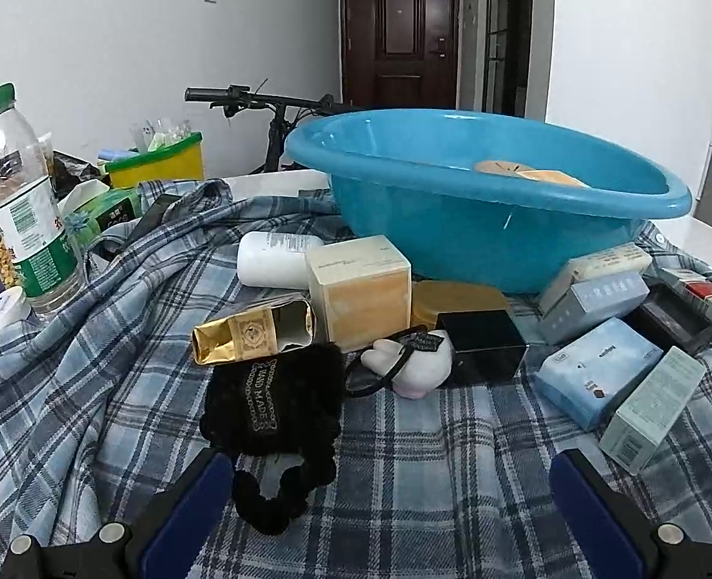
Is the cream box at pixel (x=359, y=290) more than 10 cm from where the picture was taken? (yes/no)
Yes.
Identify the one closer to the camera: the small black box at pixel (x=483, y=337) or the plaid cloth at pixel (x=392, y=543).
The plaid cloth sits closer.
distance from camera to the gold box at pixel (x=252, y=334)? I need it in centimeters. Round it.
Roughly 16 cm from the viewpoint.
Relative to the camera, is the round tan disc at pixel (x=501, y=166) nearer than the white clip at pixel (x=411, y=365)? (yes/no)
No.
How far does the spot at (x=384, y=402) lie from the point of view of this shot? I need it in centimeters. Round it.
The spot at (x=384, y=402) sits about 18 cm away.
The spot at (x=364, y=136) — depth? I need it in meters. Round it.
Maybe 0.39 m.
